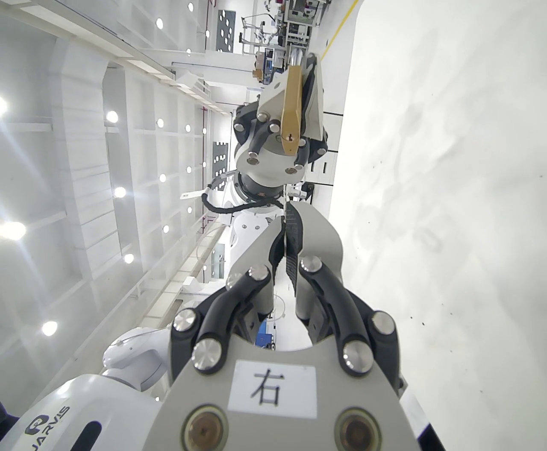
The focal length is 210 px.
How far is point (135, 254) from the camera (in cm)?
475.6
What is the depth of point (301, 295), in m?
0.105
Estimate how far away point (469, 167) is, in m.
0.191
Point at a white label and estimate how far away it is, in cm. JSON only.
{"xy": [263, 387], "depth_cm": 6.1}
